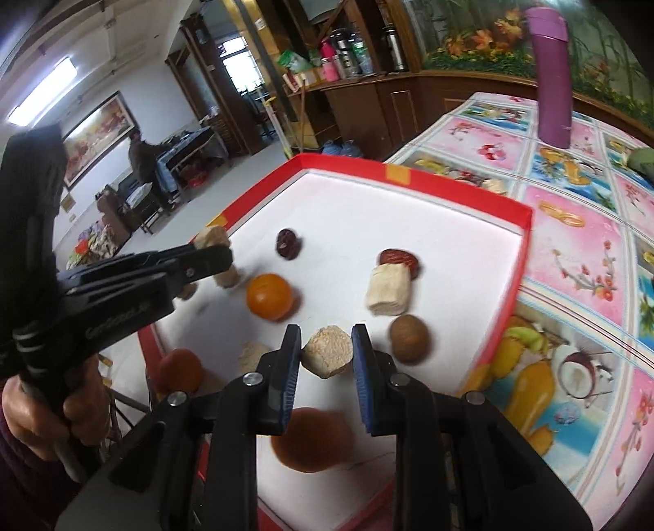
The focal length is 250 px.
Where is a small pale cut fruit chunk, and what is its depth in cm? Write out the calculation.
Location: (328, 351)
Edge pixels: (313, 372), (344, 331)
Size in the image = √((344 - 313)² + (372 - 331)²) = 51 px
True size ≈ 2.5 cm
Distance = focal length · true size / size in the image = 250 · 2.5 / 51 = 12.3 cm
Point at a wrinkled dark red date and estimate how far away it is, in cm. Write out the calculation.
Location: (391, 255)
Edge pixels: (381, 252), (419, 269)
Size in the image = √((419 - 381)² + (269 - 252)²) = 42 px
True size ≈ 2.7 cm
Distance = focal length · true size / size in the image = 250 · 2.7 / 42 = 16.1 cm
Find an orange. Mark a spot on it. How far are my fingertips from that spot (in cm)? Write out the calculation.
Where the fingertips would meet: at (326, 338), depth ≈ 12.9 cm
Orange: at (269, 292), depth ≈ 15.6 cm
Ahead = object depth - fingertip depth = 15.6 - 12.9 = 2.7 cm
Right of the fingertips ≈ -3.6 cm
Down from the fingertips ≈ -2.2 cm
Total distance = √(ahead² + right² + down²) = √(2.7² + (-3.6)² + (-2.2)²) = 5.0 cm
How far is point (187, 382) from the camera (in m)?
0.14
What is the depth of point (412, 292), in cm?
15.5
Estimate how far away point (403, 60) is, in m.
1.02
